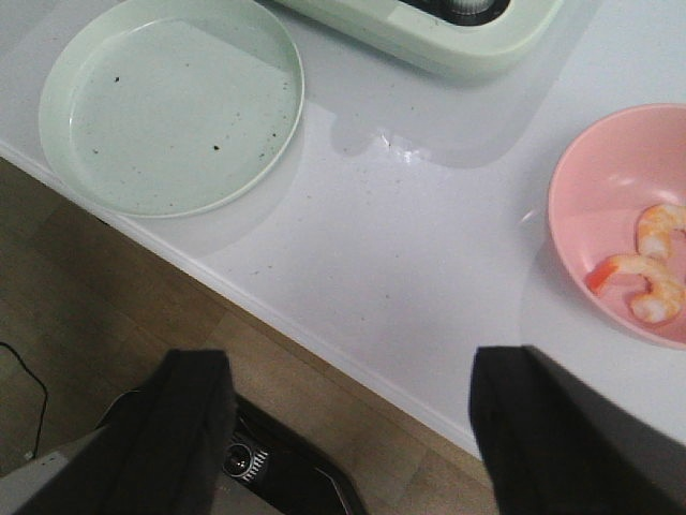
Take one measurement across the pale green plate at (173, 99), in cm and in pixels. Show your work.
Real span: about 18.2 cm
Opposite edges: (40, 108), (301, 108)
Span in the image = 301 - 40 = 261 px
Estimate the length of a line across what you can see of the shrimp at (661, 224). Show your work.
Real span: about 3.5 cm
Opposite edges: (661, 204), (661, 259)
Span in the image = 259 - 204 = 55 px
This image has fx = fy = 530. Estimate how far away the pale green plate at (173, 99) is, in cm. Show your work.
Depth = focal length * real span / span in the image = 530 * 18.2 / 261 = 37.0 cm
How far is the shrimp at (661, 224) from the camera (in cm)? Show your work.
Depth = focal length * real span / span in the image = 530 * 3.5 / 55 = 33.7 cm
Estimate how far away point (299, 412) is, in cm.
108.9
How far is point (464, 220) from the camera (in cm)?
34.2
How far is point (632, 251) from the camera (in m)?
0.318
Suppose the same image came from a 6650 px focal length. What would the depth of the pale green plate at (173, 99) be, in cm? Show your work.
Depth = focal length * real span / span in the image = 6650 * 18.2 / 261 = 463.7 cm
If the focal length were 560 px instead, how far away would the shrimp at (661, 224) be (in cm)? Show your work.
Depth = focal length * real span / span in the image = 560 * 3.5 / 55 = 35.6 cm
